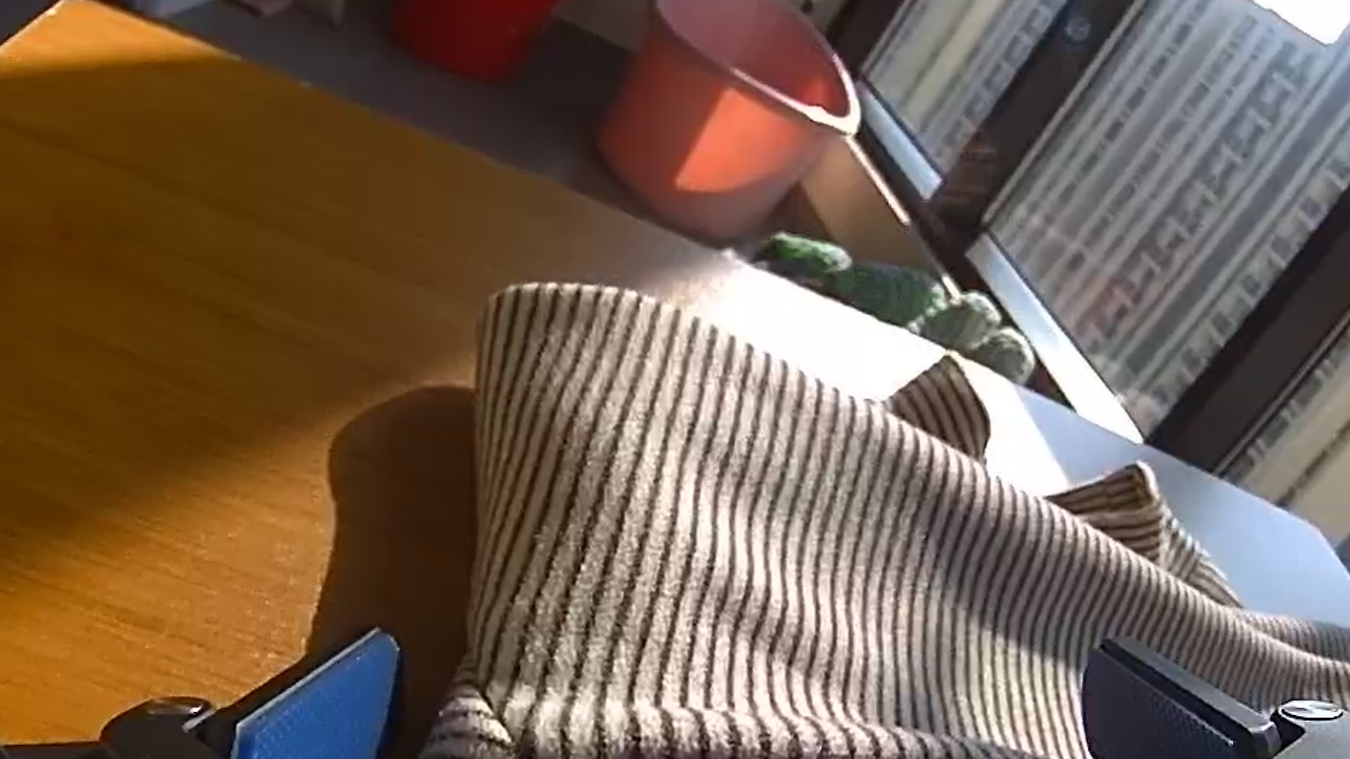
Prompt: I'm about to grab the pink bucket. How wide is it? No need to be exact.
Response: 0.4 meters wide.

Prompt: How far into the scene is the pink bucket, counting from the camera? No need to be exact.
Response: Approximately 1.6 meters.

